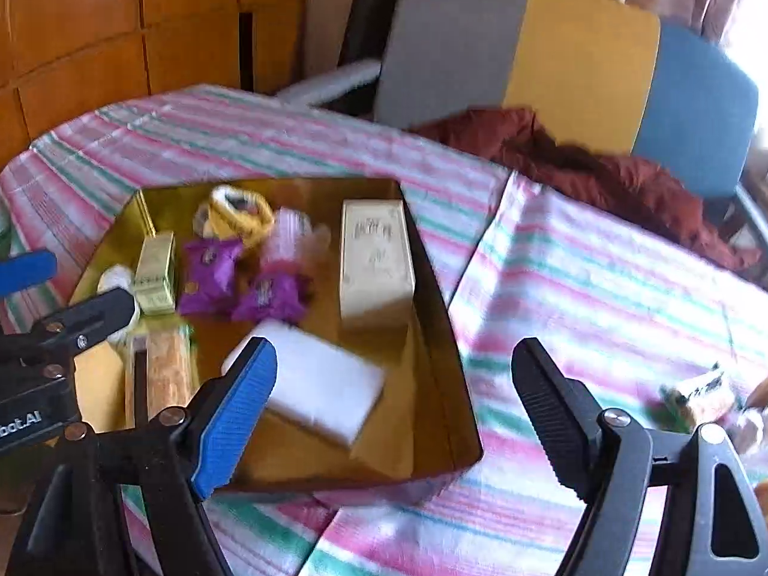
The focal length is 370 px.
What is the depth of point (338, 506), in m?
0.17
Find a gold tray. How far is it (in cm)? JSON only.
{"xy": [419, 439], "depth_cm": 21.6}
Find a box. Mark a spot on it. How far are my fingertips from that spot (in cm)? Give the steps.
Where the fingertips would meet: pixel (396, 341), depth ≈ 12.9 cm
Box: pixel (376, 285), depth ≈ 25.2 cm
Forward = object depth − fingertip depth = 25.2 − 12.9 = 12.3 cm
Right of the fingertips ≈ -1.2 cm
Down from the fingertips ≈ -0.5 cm
Straight-line distance = √(forward² + right² + down²) = √(12.3² + (-1.2)² + (-0.5)²) = 12.4 cm
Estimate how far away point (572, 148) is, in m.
0.59
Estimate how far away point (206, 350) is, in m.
0.25
